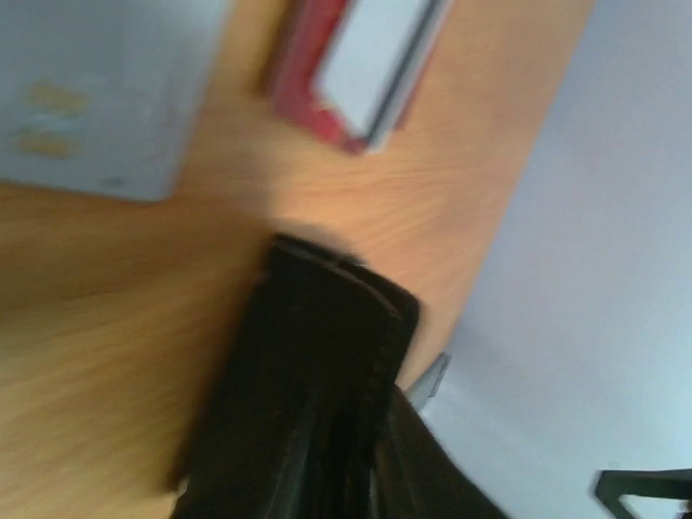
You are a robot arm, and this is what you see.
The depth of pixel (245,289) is fourteen centimetres.
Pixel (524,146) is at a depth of forty-seven centimetres.
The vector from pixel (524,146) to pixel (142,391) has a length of forty-six centimetres.
